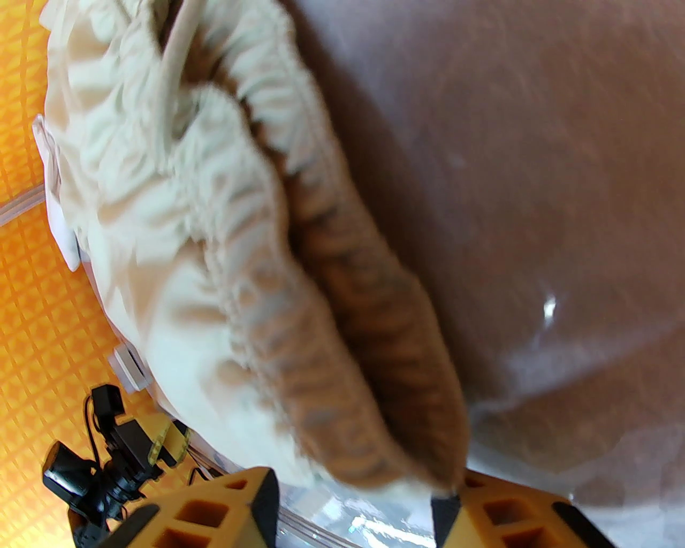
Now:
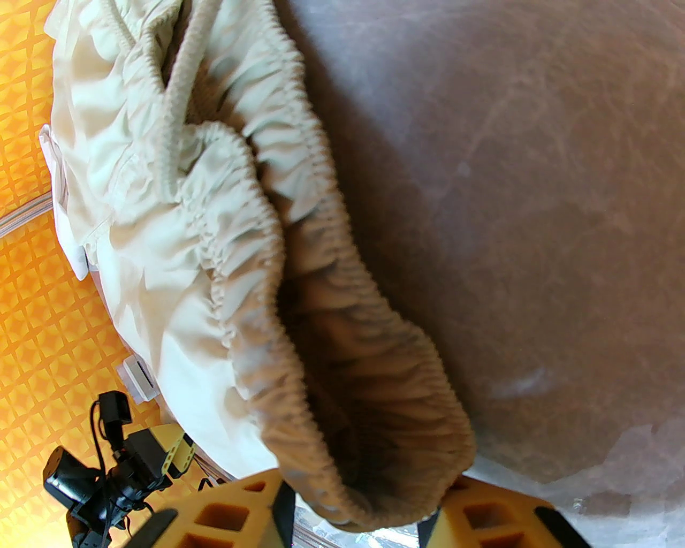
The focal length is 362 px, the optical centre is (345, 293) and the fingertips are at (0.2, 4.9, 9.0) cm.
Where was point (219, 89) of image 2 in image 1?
[212, 58]
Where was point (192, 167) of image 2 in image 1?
[185, 132]
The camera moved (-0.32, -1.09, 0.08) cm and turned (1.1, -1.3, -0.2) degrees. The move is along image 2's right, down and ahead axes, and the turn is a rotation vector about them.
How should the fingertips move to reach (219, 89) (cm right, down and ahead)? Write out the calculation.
Match in image 1: (212, 58)
Lens distortion: too large to triangulate
Estimated depth ~ 7.2 cm
Right of the camera ~ -3.1 cm
Down from the camera ~ -5.0 cm
Offset = (right, down, depth) - fingertips = (-3.1, -5.0, 7.2) - (0.2, 4.9, 9.0) = (-3.3, -9.9, -1.8) cm
Would closing now pinch that exact spot? no
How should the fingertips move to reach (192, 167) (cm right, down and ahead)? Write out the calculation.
Match in image 1: (185, 132)
Lens distortion: too large to triangulate
Estimated depth ~ 8.1 cm
Right of the camera ~ -3.9 cm
Down from the camera ~ -3.2 cm
Offset = (right, down, depth) - fingertips = (-3.9, -3.2, 8.1) - (0.2, 4.9, 9.0) = (-4.1, -8.1, -0.9) cm
Would closing now pinch that exact spot? no
